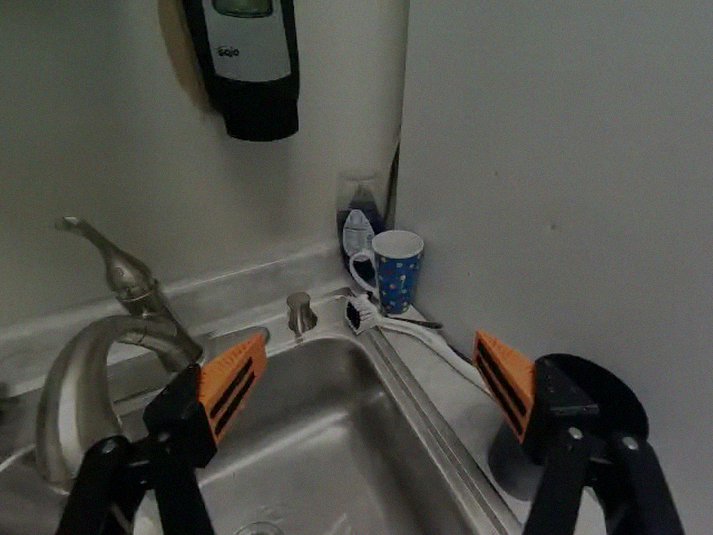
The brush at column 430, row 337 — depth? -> about 0.438m
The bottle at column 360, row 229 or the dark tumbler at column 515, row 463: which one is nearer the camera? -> the dark tumbler
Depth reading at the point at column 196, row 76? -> about 0.324m
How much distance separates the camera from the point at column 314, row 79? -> about 0.380m
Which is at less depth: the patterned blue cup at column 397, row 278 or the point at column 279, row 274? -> the patterned blue cup at column 397, row 278
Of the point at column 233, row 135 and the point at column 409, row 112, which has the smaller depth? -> the point at column 233, row 135
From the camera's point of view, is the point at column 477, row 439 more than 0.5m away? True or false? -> false
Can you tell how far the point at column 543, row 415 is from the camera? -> about 0.109m
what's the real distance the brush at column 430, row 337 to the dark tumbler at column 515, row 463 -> about 0.202m
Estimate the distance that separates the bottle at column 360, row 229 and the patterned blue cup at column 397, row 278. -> about 0.110m
